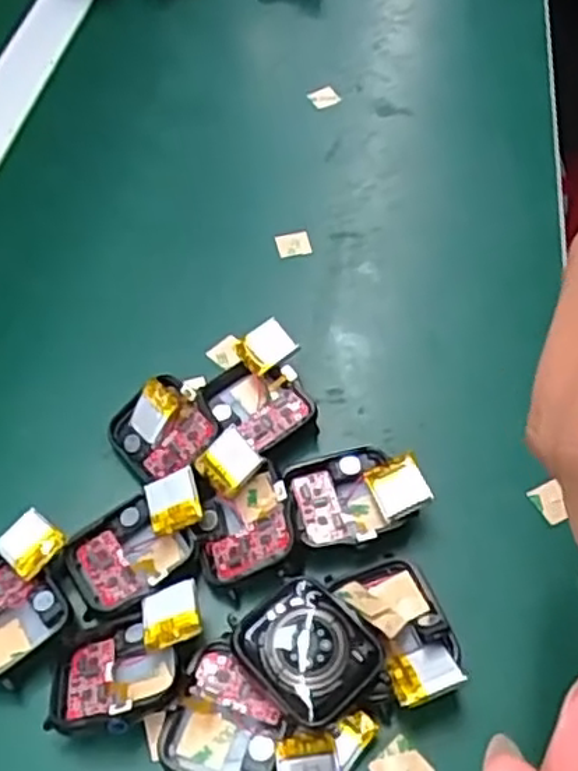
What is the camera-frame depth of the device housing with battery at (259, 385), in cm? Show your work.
Edge pixels: (251, 330), (314, 429)
Real span across the view ≈ 4.7 cm
Span in the image = √((314 − 251)² + (429 − 330)²) = 117 px
Focal length ≈ 800 px
Depth = focal length × real span / span in the image = 800 × 4.7 / 117 = 32.1 cm
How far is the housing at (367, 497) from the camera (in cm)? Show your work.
Edge pixels: (295, 518), (427, 482)
Real span across the view ≈ 5.1 cm
Span in the image = √((427 − 295)² + (518 − 482)²) = 137 px
Depth = focal length × real span / span in the image = 800 × 5.1 / 137 = 29.8 cm
